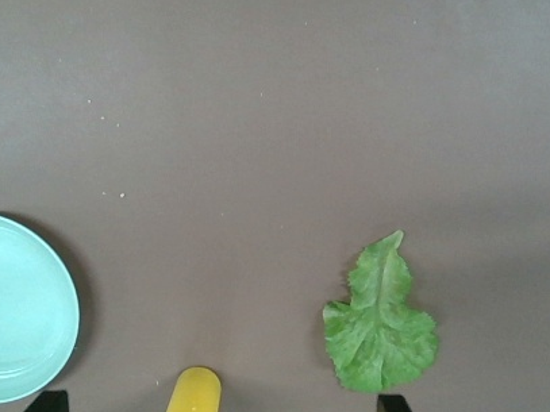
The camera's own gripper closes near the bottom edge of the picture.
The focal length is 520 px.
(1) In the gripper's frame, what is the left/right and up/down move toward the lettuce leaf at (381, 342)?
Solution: 13.6 cm to the right / 11.3 cm down
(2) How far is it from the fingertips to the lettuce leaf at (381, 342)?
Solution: 40.1 cm
